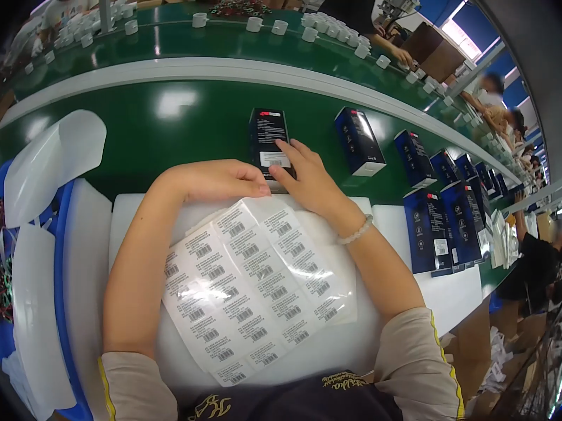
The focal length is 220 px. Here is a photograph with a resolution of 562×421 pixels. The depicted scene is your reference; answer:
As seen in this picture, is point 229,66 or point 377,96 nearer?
point 229,66

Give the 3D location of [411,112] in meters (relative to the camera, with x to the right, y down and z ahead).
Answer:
(0.533, -0.410, 0.707)

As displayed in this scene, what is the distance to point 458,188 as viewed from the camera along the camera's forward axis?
332 mm

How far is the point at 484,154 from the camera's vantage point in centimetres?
90.4

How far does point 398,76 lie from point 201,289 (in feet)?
4.093

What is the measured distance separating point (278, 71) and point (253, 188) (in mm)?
431

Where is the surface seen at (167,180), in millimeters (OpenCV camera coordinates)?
(-125, -33, 212)

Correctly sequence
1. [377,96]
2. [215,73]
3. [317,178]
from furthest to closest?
[377,96], [215,73], [317,178]

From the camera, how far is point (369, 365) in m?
0.266

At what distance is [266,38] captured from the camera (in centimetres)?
67.9

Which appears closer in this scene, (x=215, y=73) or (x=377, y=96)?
(x=215, y=73)

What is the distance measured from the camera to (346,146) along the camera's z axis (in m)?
0.480

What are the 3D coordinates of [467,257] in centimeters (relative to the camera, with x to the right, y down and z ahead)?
(37.6, 9.4, 30.9)

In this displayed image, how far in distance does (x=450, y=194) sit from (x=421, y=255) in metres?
0.148

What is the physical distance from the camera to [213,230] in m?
0.270

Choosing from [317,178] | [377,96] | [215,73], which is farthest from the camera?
[377,96]

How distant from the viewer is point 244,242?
0.266 meters

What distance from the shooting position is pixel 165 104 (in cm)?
103.1

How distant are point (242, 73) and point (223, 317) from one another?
0.558m

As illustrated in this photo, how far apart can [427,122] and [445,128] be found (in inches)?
6.28

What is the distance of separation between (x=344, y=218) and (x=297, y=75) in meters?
0.464

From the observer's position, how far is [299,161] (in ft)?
1.080
